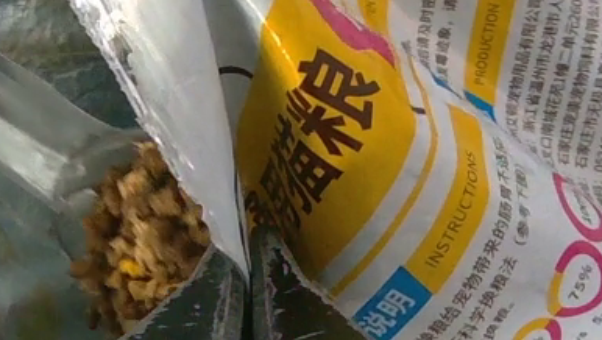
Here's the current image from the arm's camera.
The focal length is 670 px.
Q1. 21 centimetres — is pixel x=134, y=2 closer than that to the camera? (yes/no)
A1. Yes

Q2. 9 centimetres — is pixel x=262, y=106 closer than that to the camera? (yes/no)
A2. No

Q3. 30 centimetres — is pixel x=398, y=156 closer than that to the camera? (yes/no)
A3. Yes

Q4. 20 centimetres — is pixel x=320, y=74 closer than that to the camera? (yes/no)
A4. Yes

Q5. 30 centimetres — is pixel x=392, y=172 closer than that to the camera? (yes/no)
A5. Yes

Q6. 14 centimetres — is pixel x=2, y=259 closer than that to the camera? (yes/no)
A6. No

